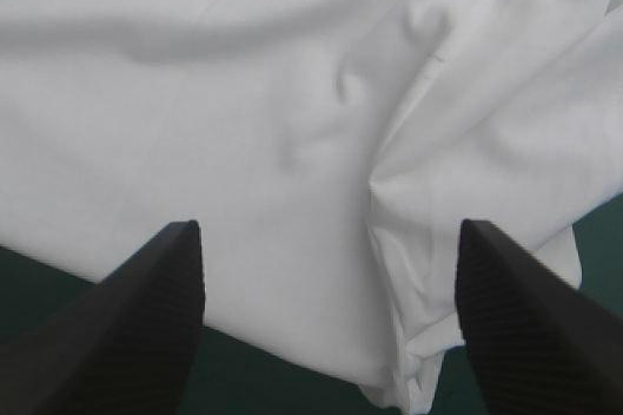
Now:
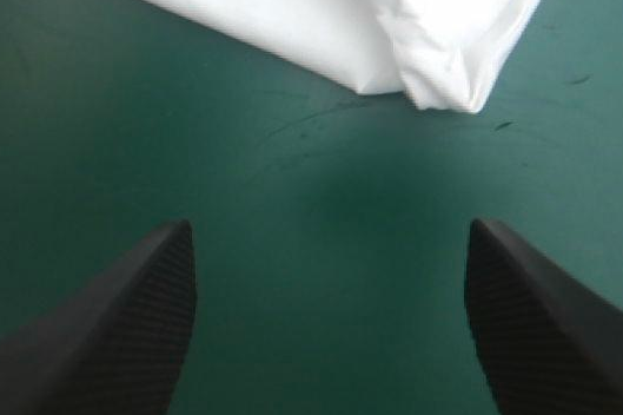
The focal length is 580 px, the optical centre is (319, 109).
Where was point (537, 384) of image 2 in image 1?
on the gripper
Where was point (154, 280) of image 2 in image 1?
on the gripper
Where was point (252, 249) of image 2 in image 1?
out of view
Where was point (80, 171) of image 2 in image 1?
out of view
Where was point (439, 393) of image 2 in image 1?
out of view
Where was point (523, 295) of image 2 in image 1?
on the gripper
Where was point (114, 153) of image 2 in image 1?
out of view
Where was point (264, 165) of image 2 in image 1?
out of view
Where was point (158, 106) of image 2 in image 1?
hidden
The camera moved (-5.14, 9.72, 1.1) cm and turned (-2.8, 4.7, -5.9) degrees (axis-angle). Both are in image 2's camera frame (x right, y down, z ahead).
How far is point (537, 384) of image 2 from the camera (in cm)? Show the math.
Match in image 1: it moves with the camera, so can't triangulate
Estimated depth ≈ 8.7 cm
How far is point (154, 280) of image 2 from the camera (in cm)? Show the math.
Match in image 1: it moves with the camera, so can't triangulate
Estimated depth ≈ 9.8 cm
